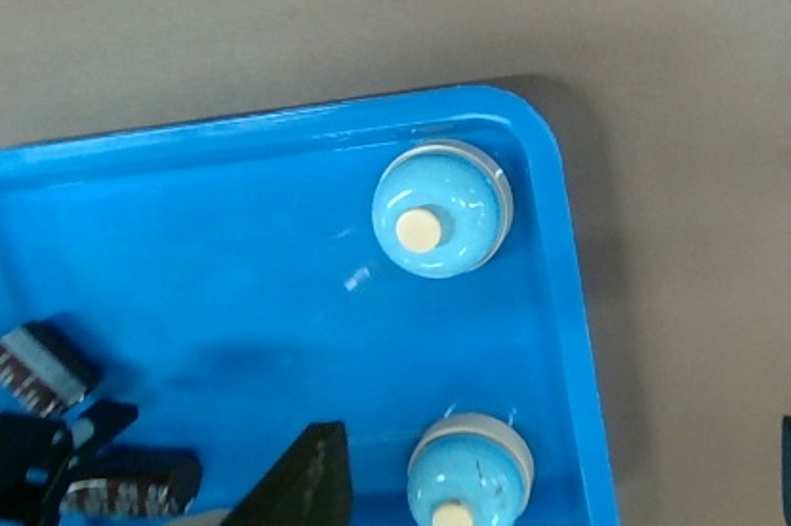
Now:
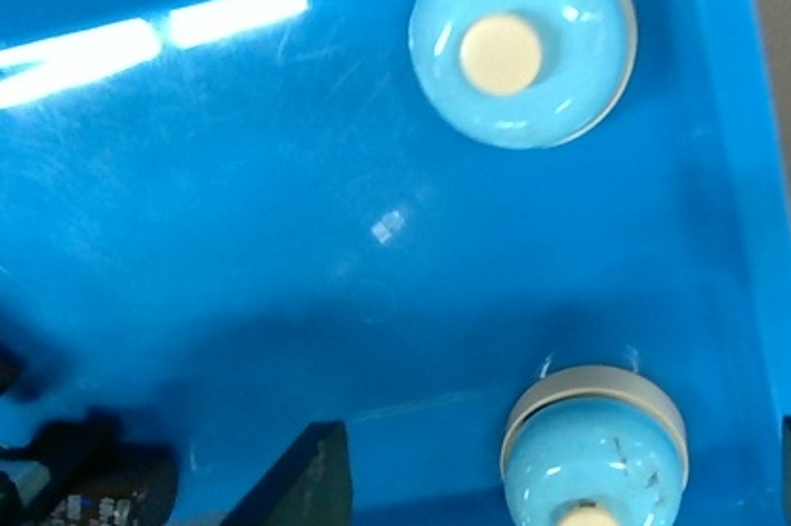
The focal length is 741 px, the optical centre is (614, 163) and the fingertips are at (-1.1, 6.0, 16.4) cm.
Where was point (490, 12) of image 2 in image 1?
[415, 205]
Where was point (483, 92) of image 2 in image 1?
[408, 250]
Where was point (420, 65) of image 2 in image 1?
[375, 224]
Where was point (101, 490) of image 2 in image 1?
[147, 477]
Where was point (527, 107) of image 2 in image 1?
[436, 257]
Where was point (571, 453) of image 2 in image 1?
[450, 468]
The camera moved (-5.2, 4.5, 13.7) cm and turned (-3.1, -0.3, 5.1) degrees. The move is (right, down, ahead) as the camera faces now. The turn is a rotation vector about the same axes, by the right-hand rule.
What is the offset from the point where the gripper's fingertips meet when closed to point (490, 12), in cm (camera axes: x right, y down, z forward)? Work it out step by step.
Same point in image 1: (415, 205)
Lens distortion: small
Without the rotation = (415, 205) rotated by (3.1, 0.3, -5.1) degrees = (422, 182)
Disparity in y = 182 − 12 = 170 px
Pixels from centre = 182 − 163 = 19 px
Depth = (focal length × move down − pixels from centre × move ahead) ÷ disparity = (741 × 4.5 − 19 × 13.7) ÷ 170 = (3334.5 − 260.3) ÷ 170 = 3074.2 ÷ 170 = 18.1 cm
Right of the camera = (x − centre x) × depth ÷ focal length = (490 − 614) × 18.1 ÷ 741 = -3.0 cm
Down from the camera = (y − centre y) × depth ÷ focal length = (12 − 163) × 18.1 ÷ 741 = -3.7 cm
From the fingertips = (right, down, depth) − fingertips = (-3.0, -3.7, 18.1) − (-1.1, 6.0, 16.4) = (-1.9, -9.7, 1.7) cm
Between the fingers? no
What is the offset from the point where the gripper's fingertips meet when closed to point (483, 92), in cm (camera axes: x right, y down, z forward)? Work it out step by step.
Same point in image 1: (408, 250)
Lens distortion: small
Without the rotation = (408, 250) rotated by (3.1, 0.3, -5.1) degrees = (420, 227)
Disparity in y = 227 − 92 = 135 px
Pixels from centre = 227 − 163 = 64 px
Depth = (focal length × move down − pixels from centre × move ahead) ÷ disparity = (741 × 4.5 − 64 × 13.7) ÷ 135 = (3334.5 − 876.8) ÷ 135 = 2457.7 ÷ 135 = 18.2 cm
Right of the camera = (x − centre x) × depth ÷ focal length = (483 − 614) × 18.2 ÷ 741 = -3.2 cm
Down from the camera = (y − centre y) × depth ÷ focal length = (92 − 163) × 18.2 ÷ 741 = -1.7 cm
From the fingertips = (right, down, depth) − fingertips = (-3.2, -1.7, 18.2) − (-1.1, 6.0, 16.4) = (-2.1, -7.7, 1.8) cm
Between the fingers? no
